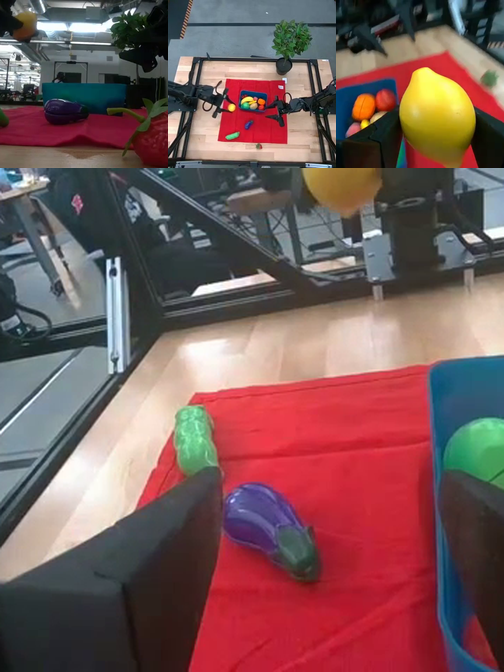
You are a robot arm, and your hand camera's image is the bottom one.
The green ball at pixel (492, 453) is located 14.9 cm from the end effector's fingertips.
